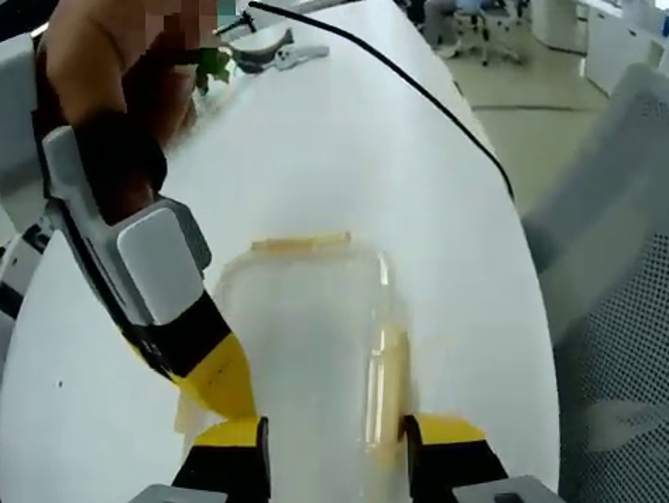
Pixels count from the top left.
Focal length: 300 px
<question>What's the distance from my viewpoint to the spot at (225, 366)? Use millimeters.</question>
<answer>Roughly 98 mm.</answer>
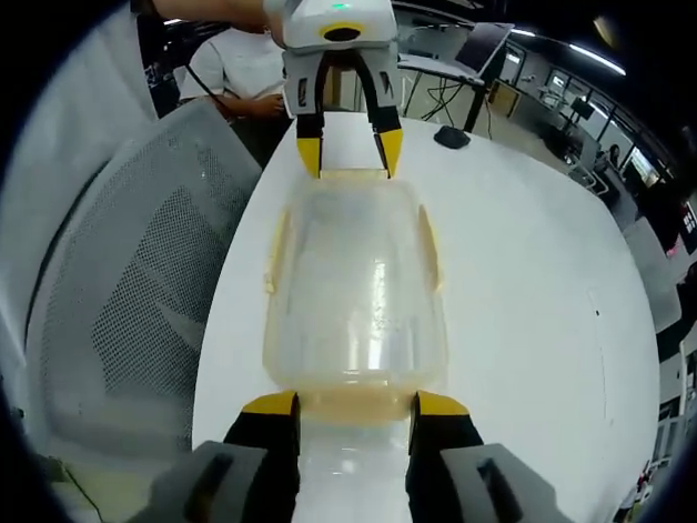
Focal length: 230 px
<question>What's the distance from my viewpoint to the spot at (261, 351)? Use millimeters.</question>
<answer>Roughly 198 mm.</answer>
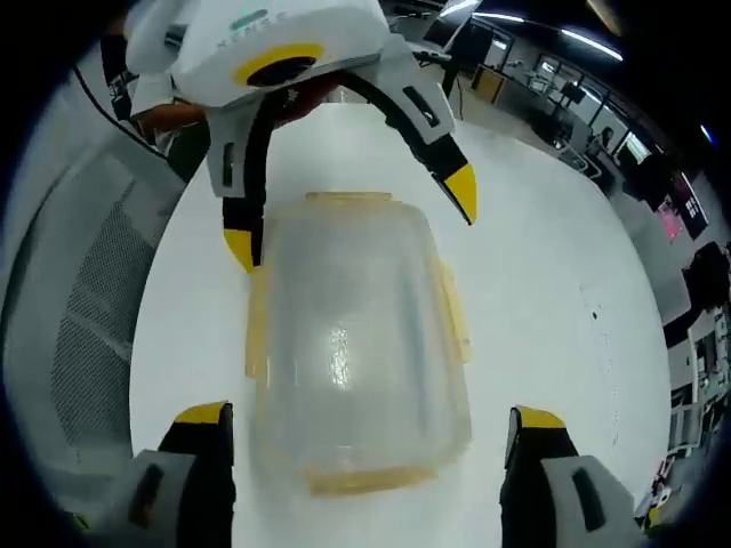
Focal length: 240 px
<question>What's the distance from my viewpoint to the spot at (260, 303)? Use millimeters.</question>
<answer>Roughly 192 mm.</answer>
